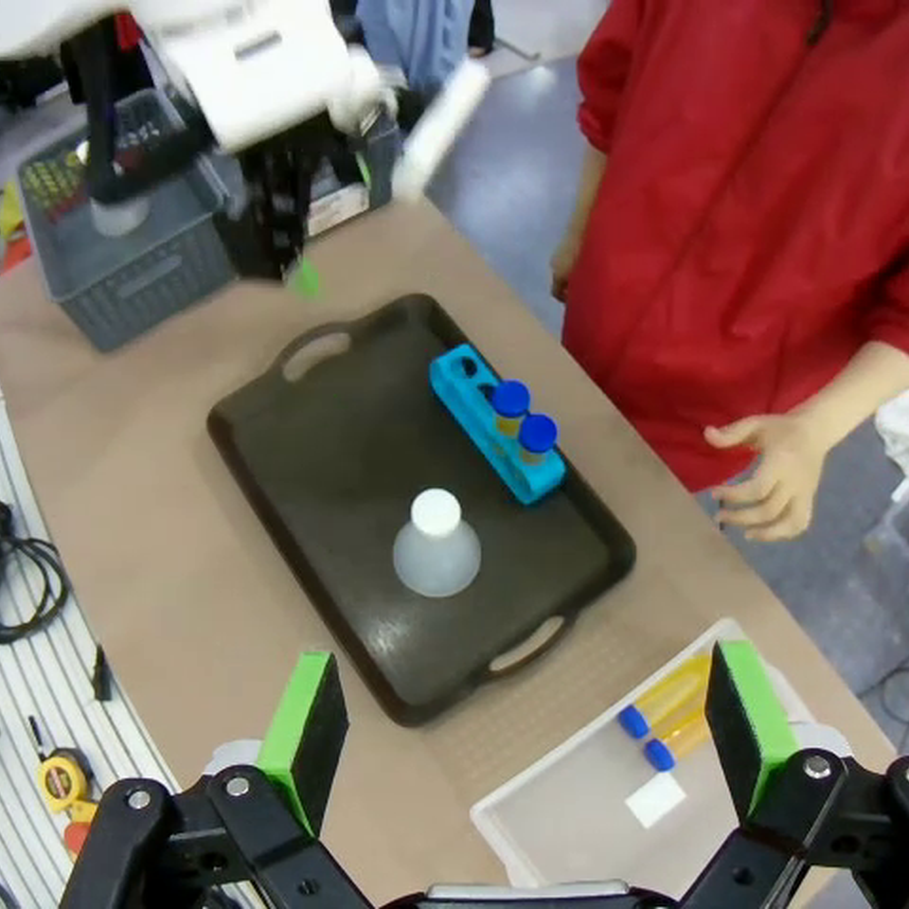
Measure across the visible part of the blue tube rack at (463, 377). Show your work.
Physical size ≈ 17.4 cm
Opposite edges: (441, 354), (550, 490)
Size in the image = √((550 − 441)² + (490 − 354)²) = 174 px
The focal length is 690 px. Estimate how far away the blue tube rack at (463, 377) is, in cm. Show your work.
Depth = focal length × physical size / size in the image = 690 × 17.4 / 174 = 69.0 cm
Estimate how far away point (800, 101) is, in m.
0.464
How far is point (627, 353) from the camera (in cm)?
75.1
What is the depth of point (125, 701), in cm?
68.9
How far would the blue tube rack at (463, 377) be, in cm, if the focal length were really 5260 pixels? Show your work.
Depth = focal length × physical size / size in the image = 5260 × 17.4 / 174 = 526.0 cm
